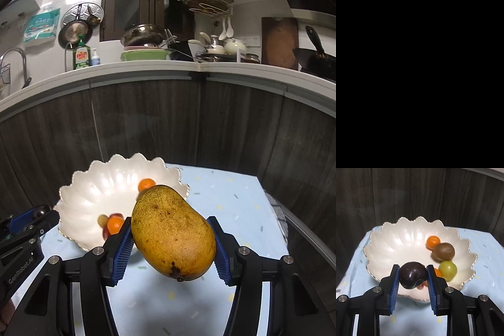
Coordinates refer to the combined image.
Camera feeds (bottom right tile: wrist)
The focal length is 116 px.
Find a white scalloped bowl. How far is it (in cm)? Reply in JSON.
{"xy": [392, 246], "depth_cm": 34.9}
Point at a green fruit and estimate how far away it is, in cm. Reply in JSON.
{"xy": [448, 270], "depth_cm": 25.0}
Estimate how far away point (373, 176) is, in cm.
40.6
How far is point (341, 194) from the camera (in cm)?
36.7
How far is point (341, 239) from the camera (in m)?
0.462
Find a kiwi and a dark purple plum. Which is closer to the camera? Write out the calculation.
Kiwi: at (443, 252), depth ≈ 29.7 cm
Dark purple plum: at (412, 275), depth ≈ 10.3 cm
Depths: 10.3 < 29.7
Answer: dark purple plum
